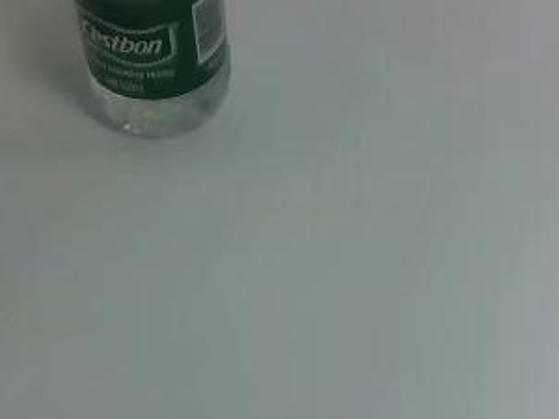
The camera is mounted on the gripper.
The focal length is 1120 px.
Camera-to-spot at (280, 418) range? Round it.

Depth: 38 cm.

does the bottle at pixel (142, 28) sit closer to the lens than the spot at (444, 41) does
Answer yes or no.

yes

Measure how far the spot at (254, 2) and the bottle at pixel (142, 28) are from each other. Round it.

About 11 cm apart.

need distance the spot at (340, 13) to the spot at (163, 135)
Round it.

The distance is about 11 cm.

